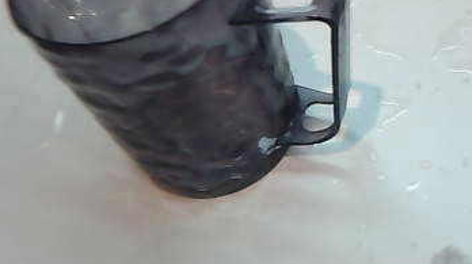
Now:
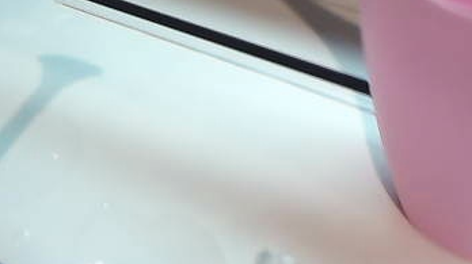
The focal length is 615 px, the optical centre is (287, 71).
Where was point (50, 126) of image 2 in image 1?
out of view
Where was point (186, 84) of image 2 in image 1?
out of view
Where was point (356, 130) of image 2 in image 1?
out of view
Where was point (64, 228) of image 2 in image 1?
out of view
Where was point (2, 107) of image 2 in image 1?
out of view
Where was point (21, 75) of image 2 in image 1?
out of view
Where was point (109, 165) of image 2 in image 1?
out of view
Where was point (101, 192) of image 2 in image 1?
out of view
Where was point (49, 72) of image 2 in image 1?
out of view
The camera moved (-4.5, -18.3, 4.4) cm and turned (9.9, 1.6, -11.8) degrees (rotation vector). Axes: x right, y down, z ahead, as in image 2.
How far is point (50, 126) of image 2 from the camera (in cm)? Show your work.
Same point in image 1: out of view, so can't triangulate
Estimated depth ≈ 45.7 cm
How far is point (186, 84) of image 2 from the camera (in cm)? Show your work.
Same point in image 1: out of view, so can't triangulate
Estimated depth ≈ 48.5 cm
